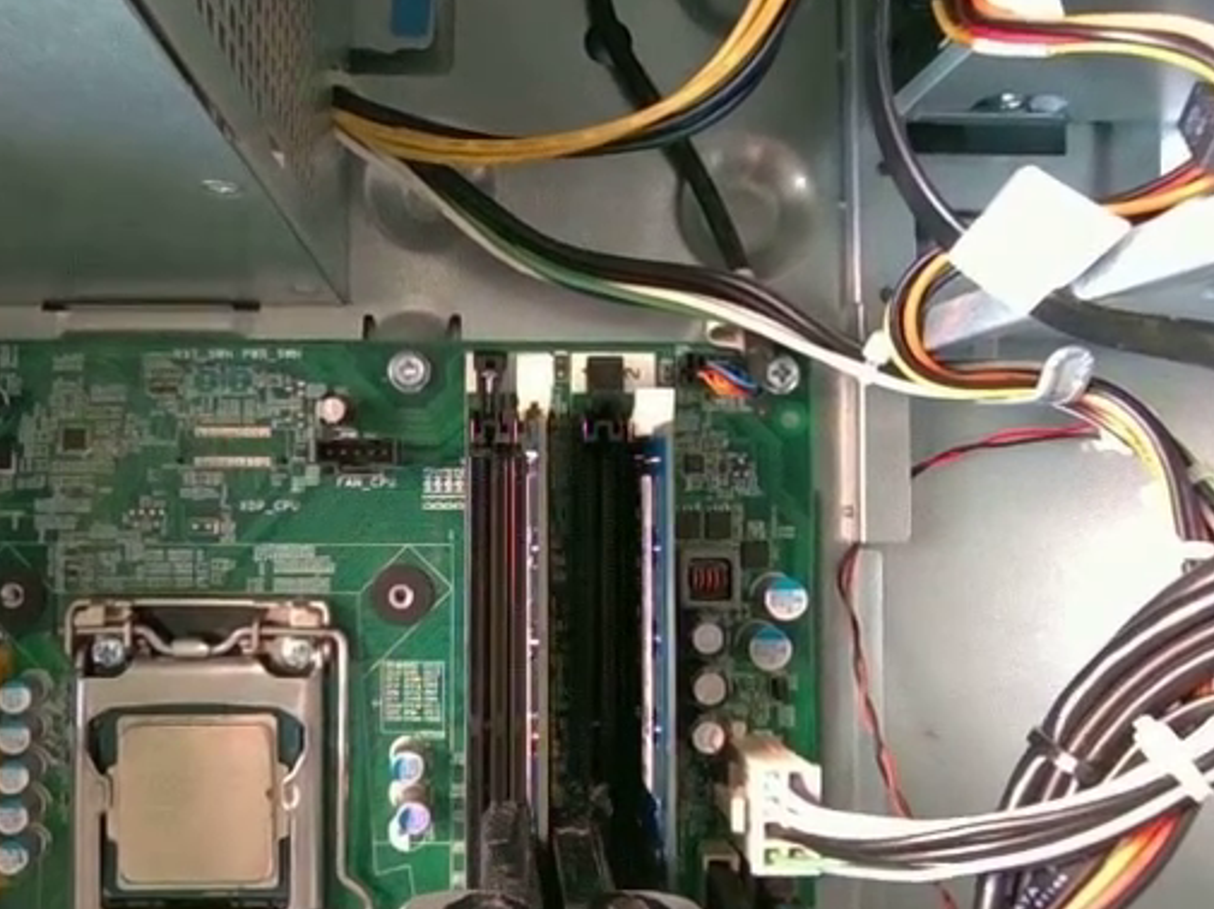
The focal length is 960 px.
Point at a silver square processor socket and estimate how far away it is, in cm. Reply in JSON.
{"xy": [191, 777], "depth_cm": 17.8}
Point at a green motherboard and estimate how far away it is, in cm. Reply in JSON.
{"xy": [46, 590], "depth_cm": 18.4}
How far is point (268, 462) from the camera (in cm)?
18.6
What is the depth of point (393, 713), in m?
0.183
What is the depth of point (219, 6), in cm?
9.8
